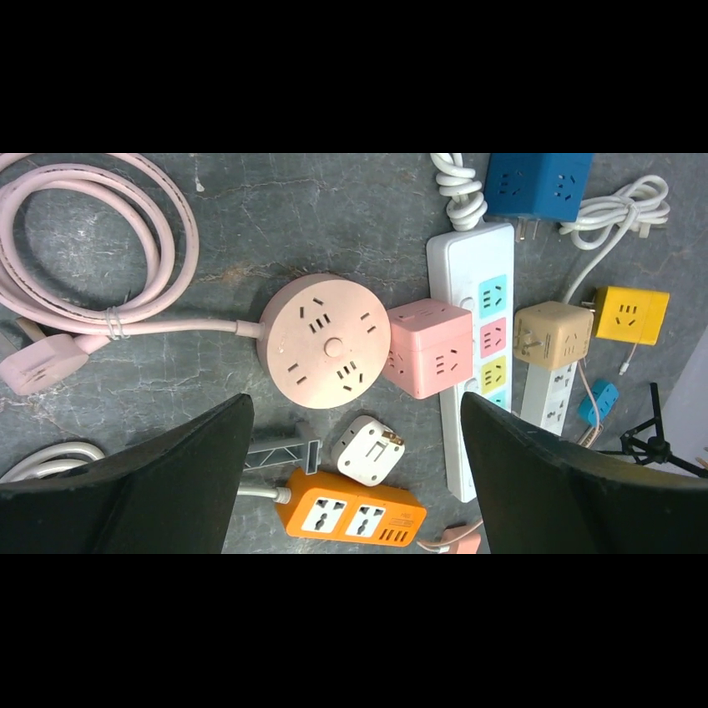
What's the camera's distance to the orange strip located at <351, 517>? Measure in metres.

~0.333 m.

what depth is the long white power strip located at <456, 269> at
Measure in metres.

~0.297 m.

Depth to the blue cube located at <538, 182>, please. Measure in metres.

~0.276 m.

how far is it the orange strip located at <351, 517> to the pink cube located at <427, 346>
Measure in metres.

~0.179 m.

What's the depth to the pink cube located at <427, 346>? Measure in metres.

~0.271 m.

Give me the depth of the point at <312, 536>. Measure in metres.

~0.318 m.

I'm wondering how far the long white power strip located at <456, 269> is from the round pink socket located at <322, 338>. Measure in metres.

~0.126 m.

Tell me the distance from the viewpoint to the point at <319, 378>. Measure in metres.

~0.270 m.

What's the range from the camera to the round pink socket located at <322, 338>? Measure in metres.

~0.262 m.

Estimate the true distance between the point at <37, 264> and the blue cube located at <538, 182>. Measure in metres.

~0.334 m.

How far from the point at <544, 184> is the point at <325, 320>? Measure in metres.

~0.199 m.

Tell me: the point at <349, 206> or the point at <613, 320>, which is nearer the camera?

The point at <349, 206>.

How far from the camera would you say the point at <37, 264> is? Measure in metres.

~0.197 m.

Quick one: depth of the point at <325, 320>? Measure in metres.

~0.258 m.

